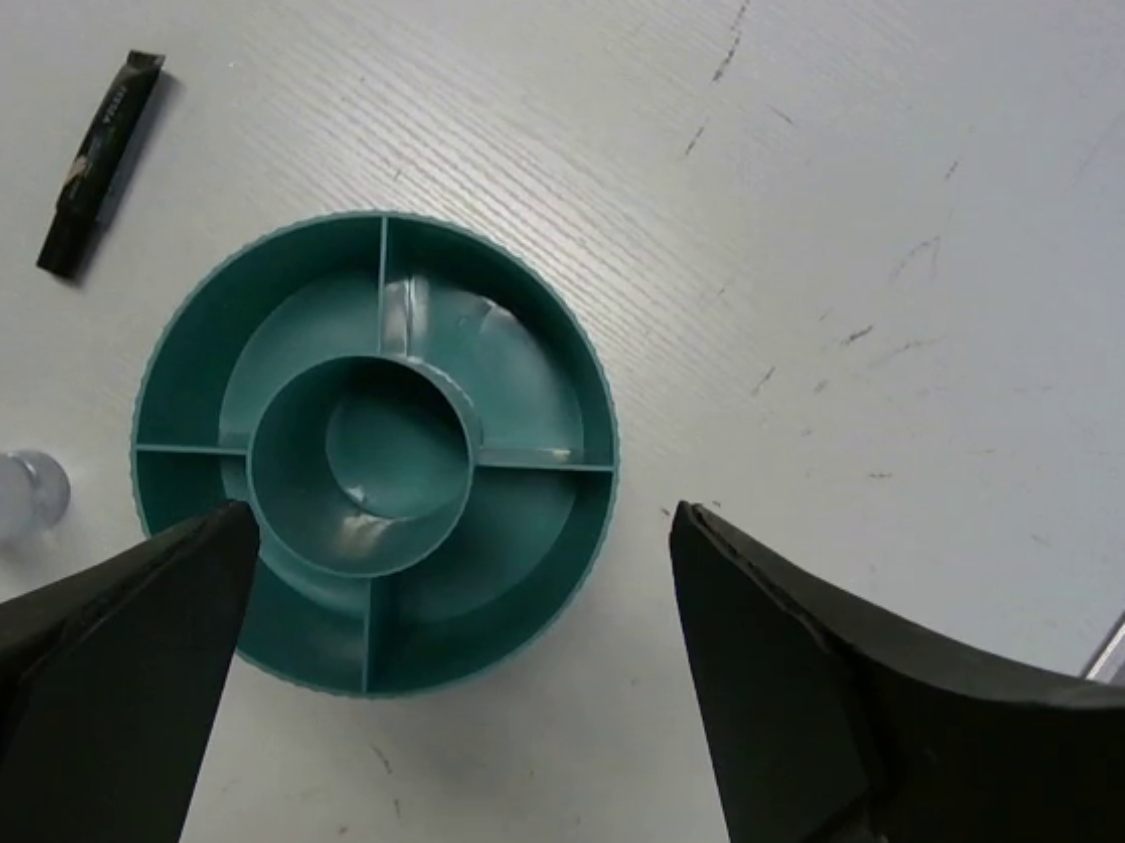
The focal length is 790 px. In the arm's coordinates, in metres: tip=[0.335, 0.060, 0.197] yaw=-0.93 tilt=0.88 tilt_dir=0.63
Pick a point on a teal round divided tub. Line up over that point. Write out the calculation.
Teal round divided tub: at (314, 401)
Where the gripper would land: (477, 466)
Gap right in the picture ≈ -0.051 m
Gap up in the picture ≈ 0.025 m
Picture right, in the arm's axes = (cos(yaw), sin(yaw)) = (cos(-0.93), sin(-0.93)) = (0.598, -0.802)
Picture up, in the arm's axes = (-sin(yaw), cos(yaw)) = (0.802, 0.598)
Move = gap right × picture right + gap up × picture up = -0.051 × (0.598, -0.802) + 0.025 × (0.802, 0.598) = (-0.010, 0.056) m
Target = tip + move = (0.335, 0.060) + (-0.010, 0.056) = (0.325, 0.116) m
Length of the move = √((-0.010)² + 0.056²) = 0.057 m
Lined up before moving (within 0.02 m)? 0.057 ≥ 0.02, so no
